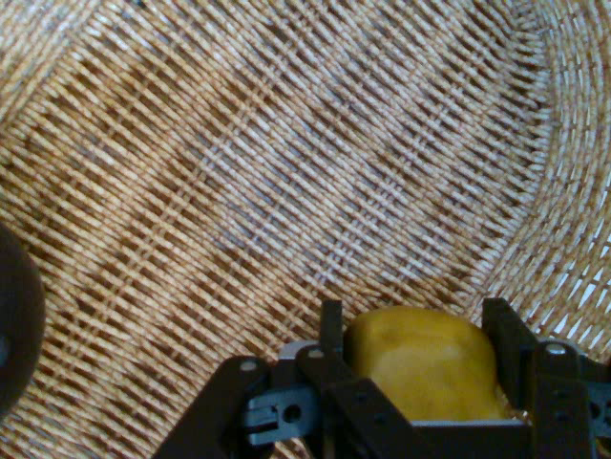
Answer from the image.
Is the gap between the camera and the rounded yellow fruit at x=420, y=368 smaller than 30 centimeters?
yes

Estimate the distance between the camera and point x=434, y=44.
around 22.1 centimeters

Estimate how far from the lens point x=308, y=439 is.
around 13.6 centimeters

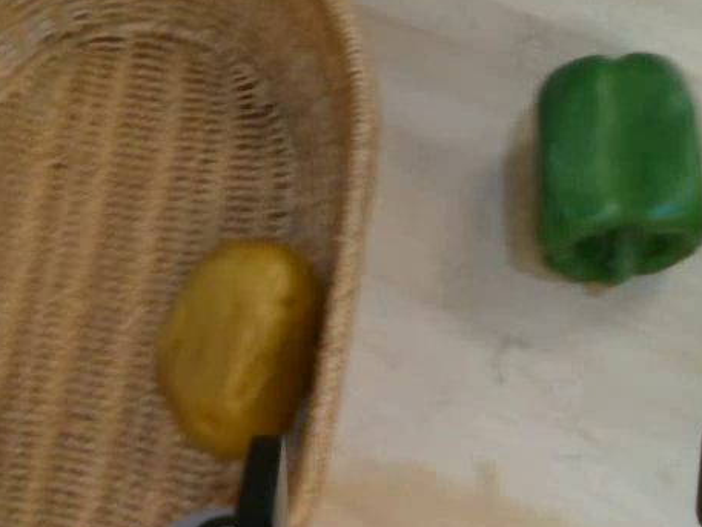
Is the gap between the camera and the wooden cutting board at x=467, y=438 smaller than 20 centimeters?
no

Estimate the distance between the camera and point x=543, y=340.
around 40.2 centimeters

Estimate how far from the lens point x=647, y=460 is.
around 38.4 centimeters

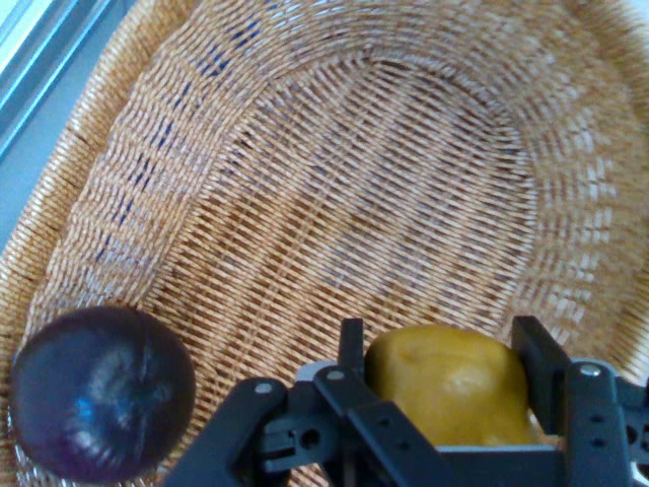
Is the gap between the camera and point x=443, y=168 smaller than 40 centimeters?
yes

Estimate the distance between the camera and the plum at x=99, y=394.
around 25.5 centimeters

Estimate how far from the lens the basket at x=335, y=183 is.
around 32.5 centimeters

